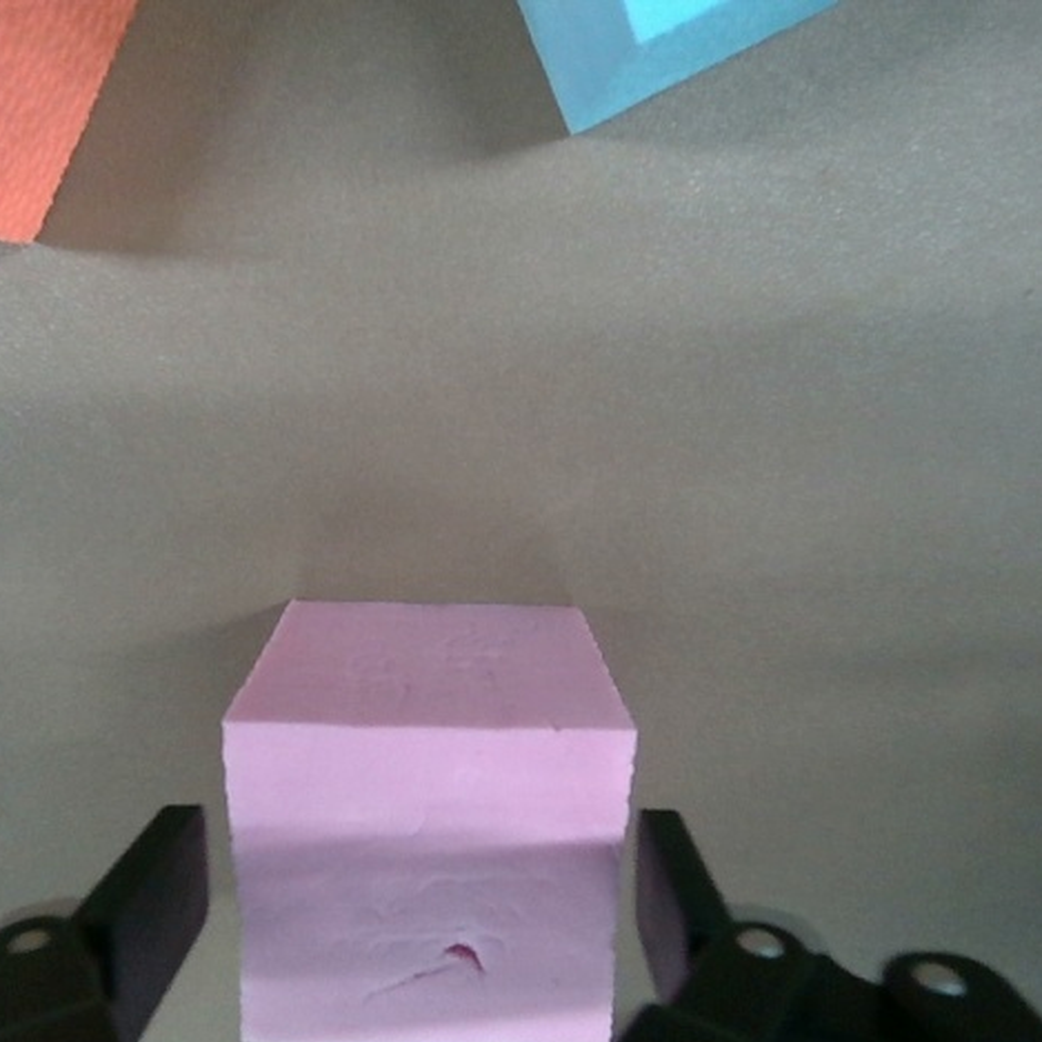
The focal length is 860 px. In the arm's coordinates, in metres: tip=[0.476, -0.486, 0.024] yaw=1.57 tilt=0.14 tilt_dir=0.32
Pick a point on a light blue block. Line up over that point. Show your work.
Light blue block: pixel (612, 54)
Where the gripper would land: (419, 868)
Gap right in the image ≈ 0.032 m
Gap up in the image ≈ 0.137 m
Image right, in the arm's axes = (cos(yaw), sin(yaw)) = (cos(1.57), sin(1.57)) = (0.001, 1.000)
Image up, in the arm's axes = (-sin(yaw), cos(yaw)) = (-1.000, 0.001)
Move = gap right × image right + gap up × image up = 0.032 × (0.001, 1.000) + 0.137 × (-1.000, 0.001) = (-0.137, 0.032) m
Target = tip + move = (0.476, -0.486) + (-0.137, 0.032) = (0.339, -0.454) m
Distance to move = √((-0.137)² + 0.032²) = 0.141 m
Lined up already (within 0.02 m)? 0.141 ≥ 0.02, so no
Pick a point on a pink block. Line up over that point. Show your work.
Pink block: pixel (429, 760)
Where the gripper would land: (419, 868)
Gap right in the image ≈ 0.003 m
Gap up in the image ≈ 0.037 m
Image right, in the arm's axes = (cos(yaw), sin(yaw)) = (cos(1.57), sin(1.57)) = (0.001, 1.000)
Image up, in the arm's axes = (-sin(yaw), cos(yaw)) = (-1.000, 0.001)
Move = gap right × image right + gap up × image up = 0.003 × (0.001, 1.000) + 0.037 × (-1.000, 0.001) = (-0.037, 0.003) m
Target = tip + move = (0.476, -0.486) + (-0.037, 0.003) = (0.439, -0.483) m
Distance to move = √((-0.037)² + 0.003²) = 0.037 m
Lined up already (within 0.02 m)? 0.037 ≥ 0.02, so no
